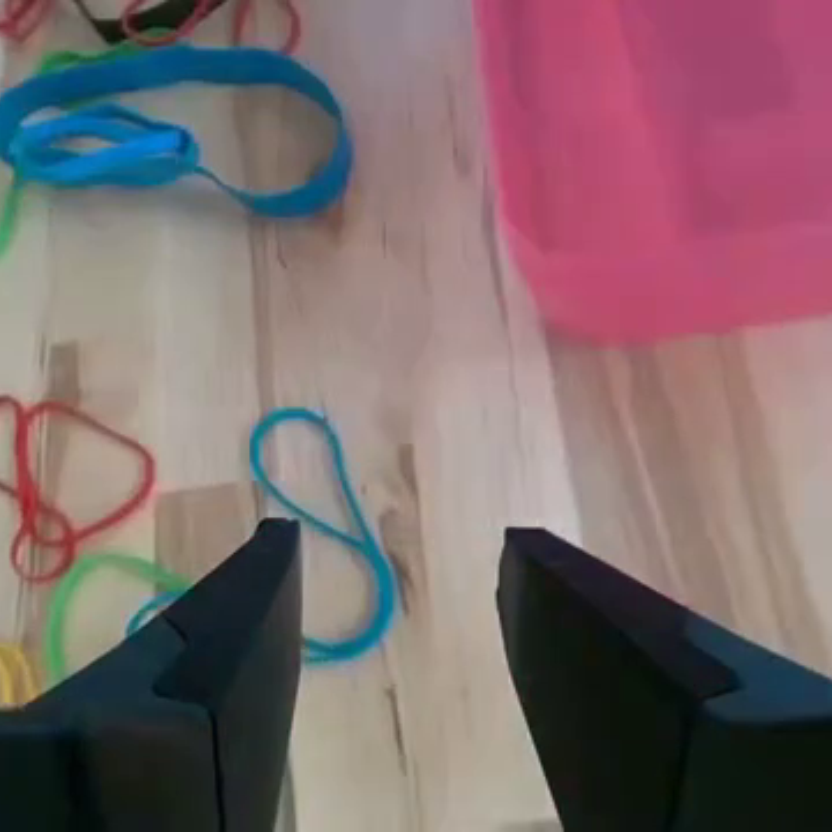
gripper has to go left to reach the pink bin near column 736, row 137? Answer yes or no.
No

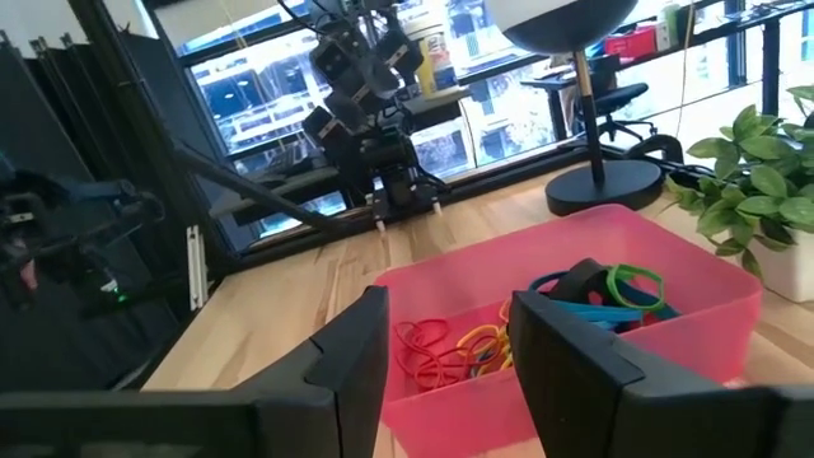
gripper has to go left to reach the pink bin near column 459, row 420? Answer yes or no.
No

